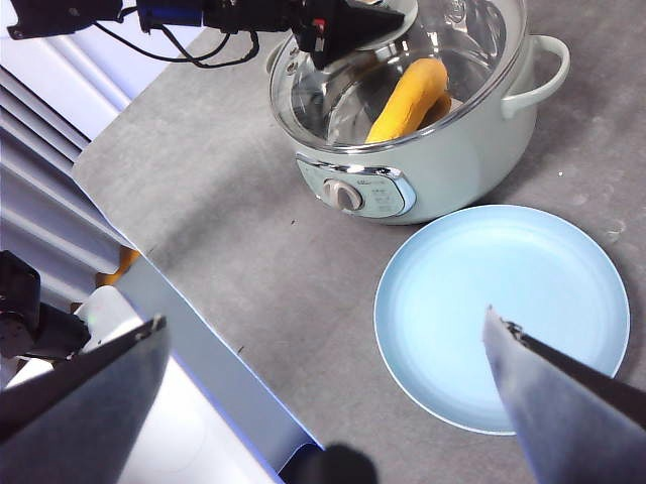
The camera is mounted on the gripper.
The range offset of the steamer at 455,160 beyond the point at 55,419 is 30 centimeters.
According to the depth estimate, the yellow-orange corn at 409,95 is 45 centimeters from the camera.
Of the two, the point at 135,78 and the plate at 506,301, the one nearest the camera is the plate at 506,301.
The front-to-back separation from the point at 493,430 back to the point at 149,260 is 26 centimeters.
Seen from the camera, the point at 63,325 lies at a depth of 51 centimeters.
